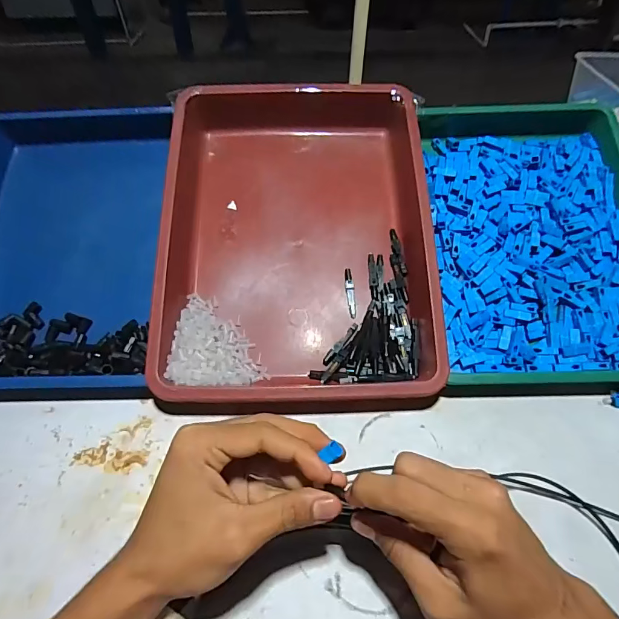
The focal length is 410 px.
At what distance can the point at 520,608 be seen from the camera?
0.203m

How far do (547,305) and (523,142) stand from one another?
210mm

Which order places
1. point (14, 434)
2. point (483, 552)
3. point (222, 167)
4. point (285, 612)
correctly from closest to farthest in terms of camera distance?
point (483, 552)
point (285, 612)
point (14, 434)
point (222, 167)

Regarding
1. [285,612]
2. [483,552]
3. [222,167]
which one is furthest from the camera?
[222,167]

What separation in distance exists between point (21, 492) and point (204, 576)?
21.4 cm

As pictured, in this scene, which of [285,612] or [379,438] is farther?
[379,438]

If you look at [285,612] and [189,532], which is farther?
[285,612]

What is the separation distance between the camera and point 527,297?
1.361 ft

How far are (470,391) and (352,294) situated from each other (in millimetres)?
149

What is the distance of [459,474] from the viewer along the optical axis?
0.748 feet

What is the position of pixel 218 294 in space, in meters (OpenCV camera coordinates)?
(-0.096, -0.016, 0.430)

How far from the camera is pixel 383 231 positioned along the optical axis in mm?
454

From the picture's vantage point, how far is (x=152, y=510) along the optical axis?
225 millimetres

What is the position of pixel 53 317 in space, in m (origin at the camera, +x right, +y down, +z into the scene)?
(-0.264, 0.008, 0.421)

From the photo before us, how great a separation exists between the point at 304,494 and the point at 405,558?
0.217 feet

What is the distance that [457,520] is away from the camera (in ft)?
0.663

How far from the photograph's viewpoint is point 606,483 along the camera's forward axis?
33.2 centimetres

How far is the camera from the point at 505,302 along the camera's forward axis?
0.417 m

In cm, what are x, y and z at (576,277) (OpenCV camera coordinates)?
(27.6, -3.3, 42.1)

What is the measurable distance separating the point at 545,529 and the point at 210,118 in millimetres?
523

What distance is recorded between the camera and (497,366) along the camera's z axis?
38.7 cm

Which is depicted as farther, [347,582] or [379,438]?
[379,438]

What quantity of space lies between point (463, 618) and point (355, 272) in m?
0.304
